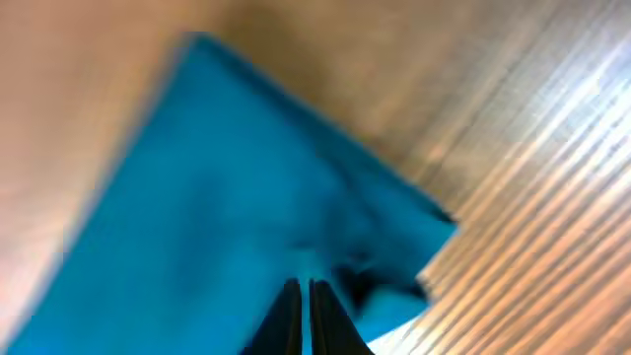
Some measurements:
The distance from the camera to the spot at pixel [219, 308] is 181 millimetres.
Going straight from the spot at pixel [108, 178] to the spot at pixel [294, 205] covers 101 millimetres.
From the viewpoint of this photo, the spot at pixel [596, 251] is 148 millimetres away.
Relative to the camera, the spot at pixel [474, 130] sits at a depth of 142 millimetres.
